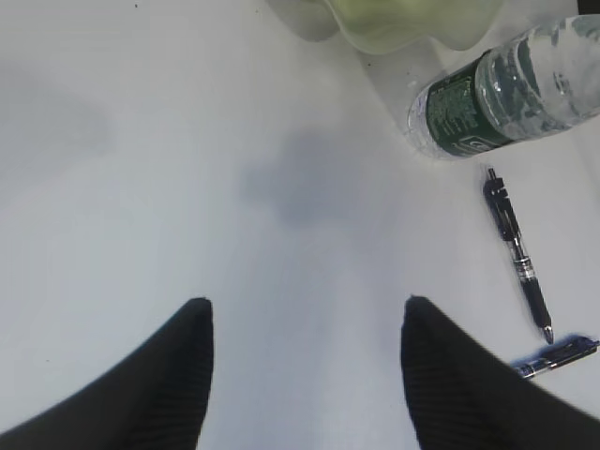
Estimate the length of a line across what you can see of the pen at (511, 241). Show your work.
Real size ≈ 14.4 cm
Endpoints: (488, 173), (547, 342)
Size in the image = sqrt((547 - 488)^2 + (342 - 173)^2) = 179 px
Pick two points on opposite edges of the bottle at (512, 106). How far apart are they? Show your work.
Real size ≈ 5.5 cm
Endpoints: (495, 48), (522, 140)
Size in the image = sqrt((522 - 495)^2 + (140 - 48)^2) = 96 px
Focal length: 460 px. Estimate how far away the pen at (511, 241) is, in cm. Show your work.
Depth = focal length * real size / size in the image = 460 * 14.4 / 179 = 37.0 cm
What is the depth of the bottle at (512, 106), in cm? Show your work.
Depth = focal length * real size / size in the image = 460 * 5.5 / 96 = 26.4 cm
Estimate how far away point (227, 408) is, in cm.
29.2
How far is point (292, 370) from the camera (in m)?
0.307
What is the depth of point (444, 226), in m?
0.352
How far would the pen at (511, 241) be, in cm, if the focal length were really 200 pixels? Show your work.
Depth = focal length * real size / size in the image = 200 * 14.4 / 179 = 16.1 cm
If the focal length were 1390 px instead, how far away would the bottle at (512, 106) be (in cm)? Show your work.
Depth = focal length * real size / size in the image = 1390 * 5.5 / 96 = 79.6 cm
